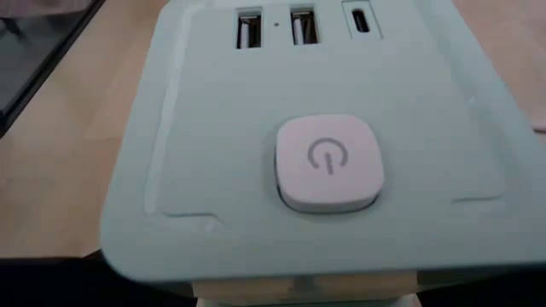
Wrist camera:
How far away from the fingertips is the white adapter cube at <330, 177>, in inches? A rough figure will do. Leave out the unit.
2
